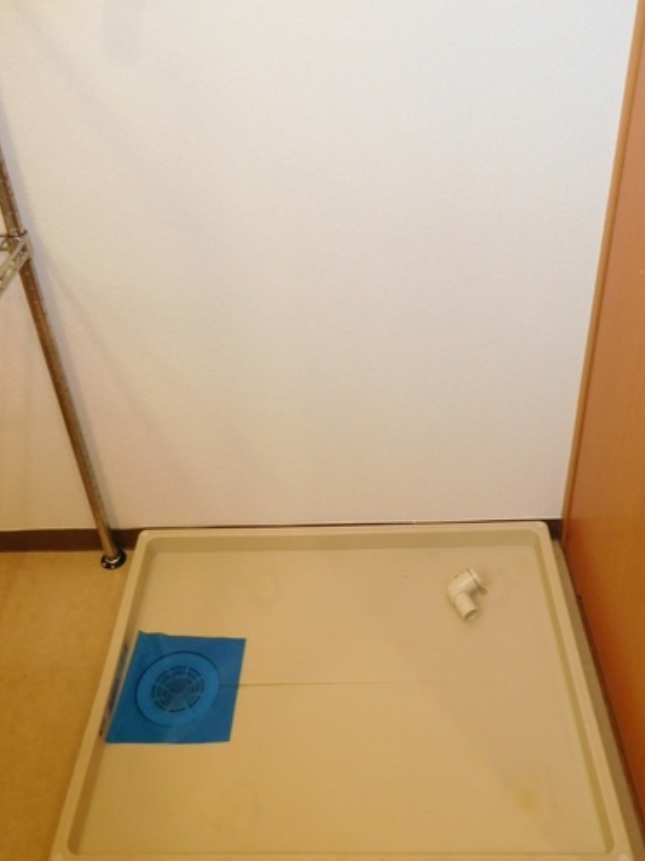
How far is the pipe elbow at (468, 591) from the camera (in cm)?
147.7
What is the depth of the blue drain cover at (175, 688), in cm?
137.5
